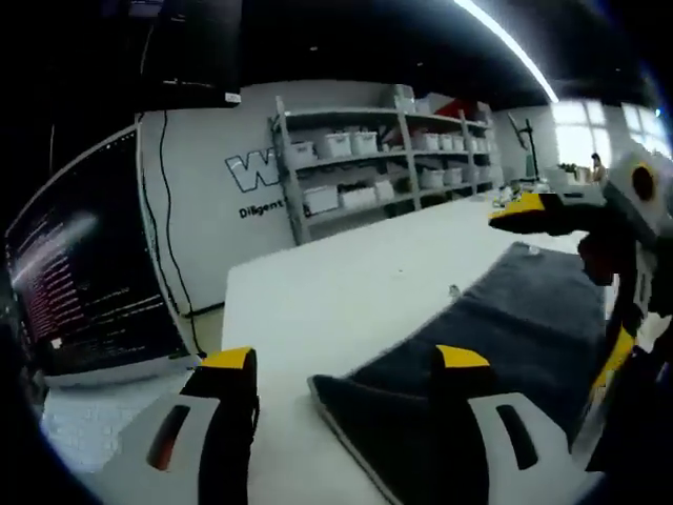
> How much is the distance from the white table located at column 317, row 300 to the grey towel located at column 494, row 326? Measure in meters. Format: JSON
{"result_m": 0.397}
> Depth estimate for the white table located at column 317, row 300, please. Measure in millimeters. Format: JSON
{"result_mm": 533}
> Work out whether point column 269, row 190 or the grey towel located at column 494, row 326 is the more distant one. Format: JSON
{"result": "point column 269, row 190"}
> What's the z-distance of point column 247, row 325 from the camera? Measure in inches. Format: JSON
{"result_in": 18.5}
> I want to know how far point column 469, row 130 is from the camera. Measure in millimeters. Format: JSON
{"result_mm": 3472}
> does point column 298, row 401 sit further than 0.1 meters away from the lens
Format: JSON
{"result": true}
